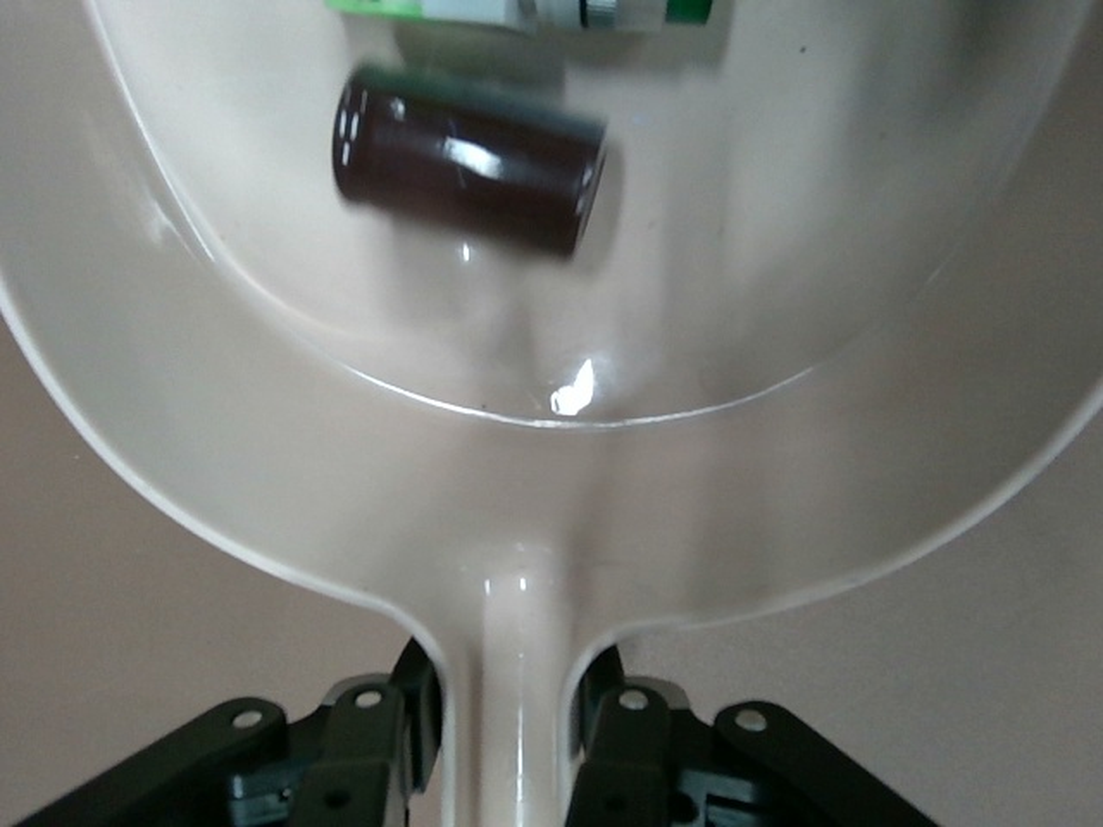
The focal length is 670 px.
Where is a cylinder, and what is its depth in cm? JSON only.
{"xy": [467, 161], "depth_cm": 15.4}
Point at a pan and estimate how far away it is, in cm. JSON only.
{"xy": [519, 467], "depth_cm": 17.9}
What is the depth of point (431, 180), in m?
0.16
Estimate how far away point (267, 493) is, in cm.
14.7
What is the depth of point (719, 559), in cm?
14.6
